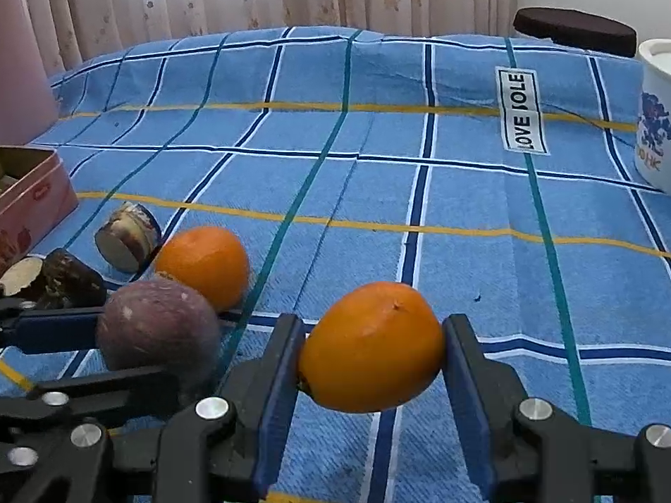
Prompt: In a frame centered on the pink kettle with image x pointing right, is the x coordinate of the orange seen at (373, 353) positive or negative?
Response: positive

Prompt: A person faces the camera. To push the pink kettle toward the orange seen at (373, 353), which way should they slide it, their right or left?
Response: left

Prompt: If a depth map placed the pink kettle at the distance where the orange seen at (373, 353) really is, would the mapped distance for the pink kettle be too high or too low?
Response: too low

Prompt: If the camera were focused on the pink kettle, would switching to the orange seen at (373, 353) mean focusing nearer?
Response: yes

